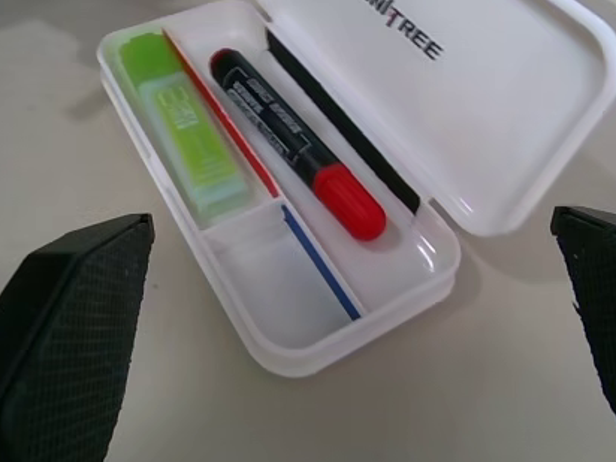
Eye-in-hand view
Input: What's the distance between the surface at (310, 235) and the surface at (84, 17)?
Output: Approx. 7.7 in.
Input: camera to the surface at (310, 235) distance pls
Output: Approx. 8.8 in.
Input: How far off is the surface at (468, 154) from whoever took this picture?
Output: Approx. 8.6 in.
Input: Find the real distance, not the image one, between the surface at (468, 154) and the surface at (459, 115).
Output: Approx. 0.6 in.
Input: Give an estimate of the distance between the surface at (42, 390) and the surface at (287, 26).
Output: Approx. 10.1 in.
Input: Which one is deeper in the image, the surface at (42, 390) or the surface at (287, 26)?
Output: The surface at (287, 26).
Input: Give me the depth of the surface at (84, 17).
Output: Approx. 12.4 in.
